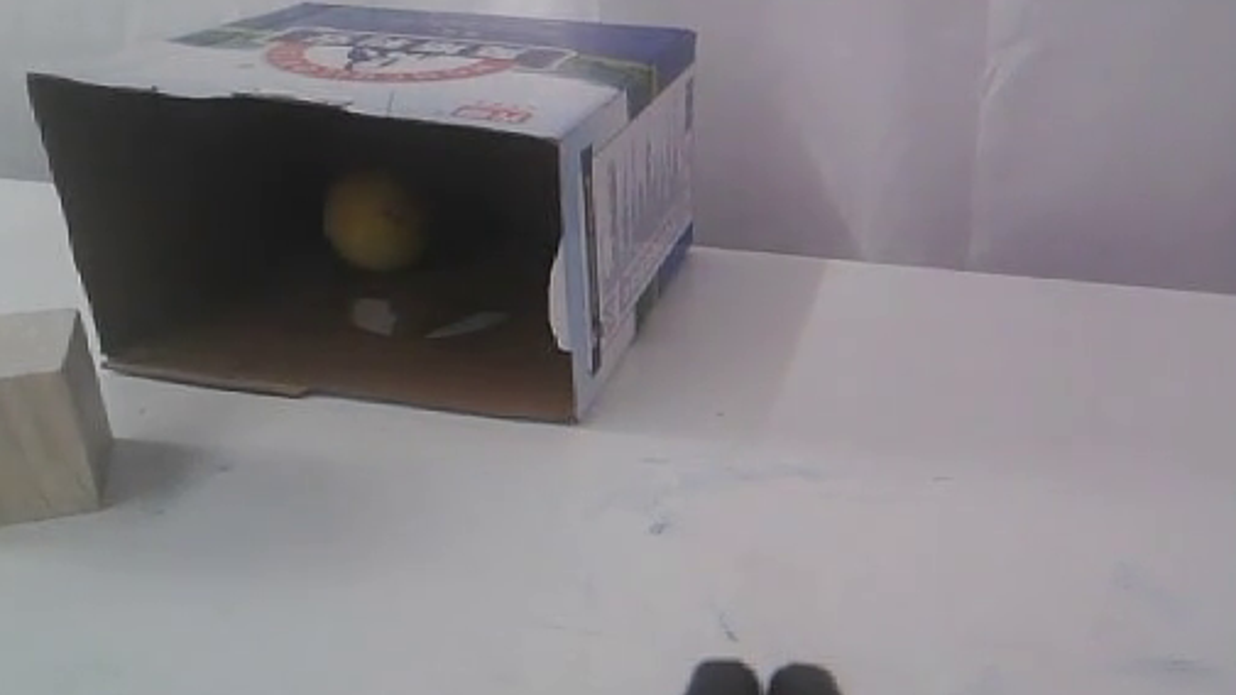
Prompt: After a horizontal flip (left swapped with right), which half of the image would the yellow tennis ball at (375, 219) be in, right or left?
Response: right

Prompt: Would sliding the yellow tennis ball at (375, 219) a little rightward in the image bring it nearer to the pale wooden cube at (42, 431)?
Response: no

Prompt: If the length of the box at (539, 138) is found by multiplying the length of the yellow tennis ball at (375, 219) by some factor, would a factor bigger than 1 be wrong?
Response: no

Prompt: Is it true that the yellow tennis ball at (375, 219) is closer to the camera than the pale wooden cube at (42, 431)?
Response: no

